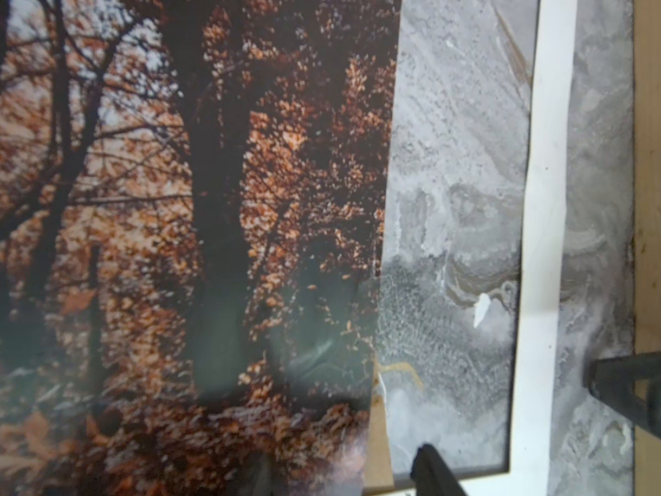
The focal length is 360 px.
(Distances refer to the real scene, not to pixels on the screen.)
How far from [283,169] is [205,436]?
6.9cm

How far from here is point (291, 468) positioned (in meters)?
0.10

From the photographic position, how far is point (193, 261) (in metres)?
0.09

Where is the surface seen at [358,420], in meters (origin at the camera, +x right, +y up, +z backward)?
(0.009, -0.050, -0.110)

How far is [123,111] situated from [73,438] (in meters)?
0.07

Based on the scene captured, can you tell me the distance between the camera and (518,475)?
0.462ft

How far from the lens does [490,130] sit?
14.3cm

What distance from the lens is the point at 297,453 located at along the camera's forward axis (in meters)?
0.10

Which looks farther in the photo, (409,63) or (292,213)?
(409,63)

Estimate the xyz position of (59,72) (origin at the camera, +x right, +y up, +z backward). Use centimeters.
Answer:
(-6.0, 3.6, -8.4)

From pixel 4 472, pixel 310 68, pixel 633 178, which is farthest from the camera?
pixel 633 178

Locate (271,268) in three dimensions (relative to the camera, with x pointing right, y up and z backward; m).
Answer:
(-0.016, -0.005, -0.101)

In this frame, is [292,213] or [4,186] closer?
[4,186]

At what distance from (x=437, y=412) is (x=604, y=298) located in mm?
109

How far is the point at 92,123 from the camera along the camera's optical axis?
86 millimetres

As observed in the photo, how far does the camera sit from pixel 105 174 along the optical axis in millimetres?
86

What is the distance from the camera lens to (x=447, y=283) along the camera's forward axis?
131mm

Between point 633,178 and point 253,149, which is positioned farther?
point 633,178

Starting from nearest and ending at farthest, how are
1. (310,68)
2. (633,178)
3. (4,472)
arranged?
(4,472) → (310,68) → (633,178)

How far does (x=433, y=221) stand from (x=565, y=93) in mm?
97

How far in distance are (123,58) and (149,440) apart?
3.35 inches

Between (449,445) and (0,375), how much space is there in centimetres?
12.9

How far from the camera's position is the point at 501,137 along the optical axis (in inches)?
5.74
